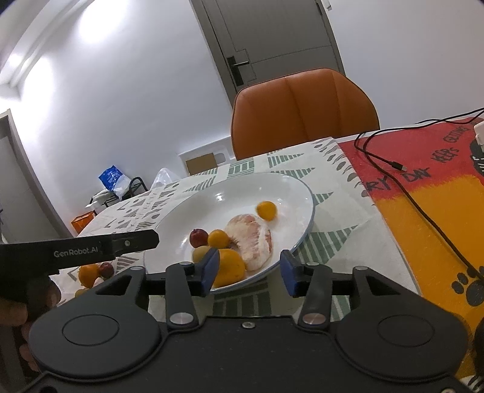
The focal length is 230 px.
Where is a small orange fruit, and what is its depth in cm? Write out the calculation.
Location: (266, 209)
Edges: (259, 202), (274, 217)
Apparent size = √((274 - 259)² + (217 - 202)²) = 21 px
Real size ≈ 2.5 cm
Depth = focal length × real size / apparent size = 230 × 2.5 / 21 = 27.4 cm
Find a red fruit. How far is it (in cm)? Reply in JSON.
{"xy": [199, 238], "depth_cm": 26.4}
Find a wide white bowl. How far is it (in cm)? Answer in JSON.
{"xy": [209, 209], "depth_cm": 32.7}
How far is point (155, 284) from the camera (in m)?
0.084
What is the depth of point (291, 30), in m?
1.251
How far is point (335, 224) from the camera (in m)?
0.231
